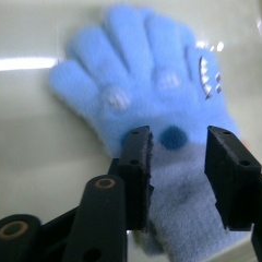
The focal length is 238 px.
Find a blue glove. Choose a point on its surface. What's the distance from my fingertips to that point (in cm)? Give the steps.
Where the fingertips would meet: pixel (178, 146), depth ≈ 11.4 cm
Blue glove: pixel (156, 93), depth ≈ 12.0 cm
Ahead = object depth - fingertip depth = 12.0 - 11.4 = 0.6 cm
Right of the fingertips ≈ -1.0 cm
Down from the fingertips ≈ -2.7 cm
Total distance = √(ahead² + right² + down²) = √(0.6² + (-1.0)² + (-2.7)²) = 2.9 cm
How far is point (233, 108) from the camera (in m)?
0.17
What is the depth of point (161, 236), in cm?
10.9
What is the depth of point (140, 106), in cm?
11.5
